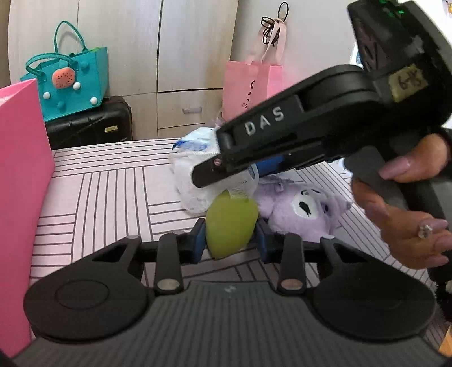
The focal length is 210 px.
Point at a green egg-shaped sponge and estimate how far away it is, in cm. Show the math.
Location: (231, 218)
Endpoints: (218, 258), (237, 197)
Apparent size = sqrt((237 - 218)^2 + (258 - 197)^2) = 64 px
Actual size: about 4.4 cm
Depth = focal length * actual size / apparent size = 210 * 4.4 / 64 = 14.4 cm
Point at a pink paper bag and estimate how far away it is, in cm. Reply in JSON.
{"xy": [251, 80], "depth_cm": 68.3}
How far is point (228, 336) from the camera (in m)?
0.040
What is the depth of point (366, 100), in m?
0.064
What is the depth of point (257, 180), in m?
0.169
